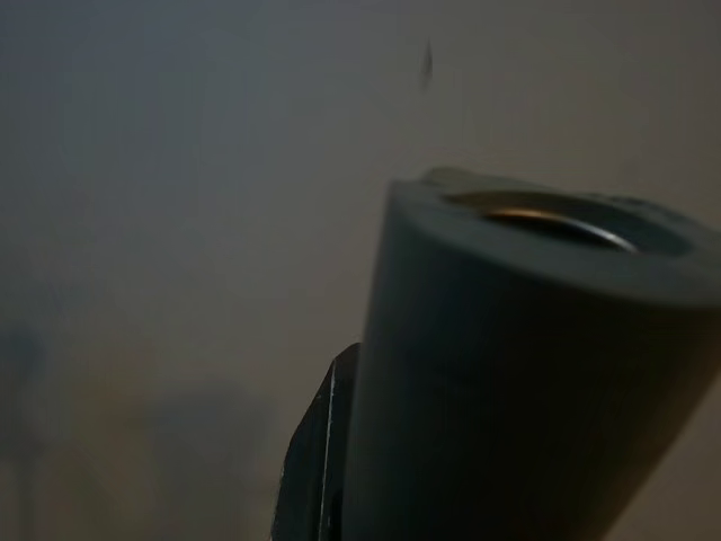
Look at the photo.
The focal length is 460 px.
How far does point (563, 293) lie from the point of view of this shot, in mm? 112 mm
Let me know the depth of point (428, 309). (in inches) 3.9 in
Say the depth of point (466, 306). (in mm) 96 mm
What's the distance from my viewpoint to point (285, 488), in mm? 70 mm
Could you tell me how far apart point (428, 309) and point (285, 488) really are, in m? 0.047 m
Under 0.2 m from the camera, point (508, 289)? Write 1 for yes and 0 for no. 1
